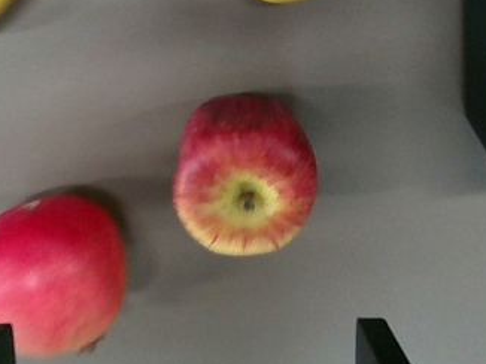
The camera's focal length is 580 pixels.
Prompt: How much approach distance remains between the fingertips and the apple at (246, 173)? (Unit: centimeters) Just the number.
Response: 8.6

Prompt: What lateral offset do the fingertips have to make up to be aligned with the pomegranate at (48, 272)? (Unit: centimeters) Just the number. Use signs: + is right.
Response: -7.2

Prompt: From the fingertips, how far forward (along the gripper axis) is the pomegranate at (48, 272)? (Unit: centimeters) Just the number.
Response: 10.2

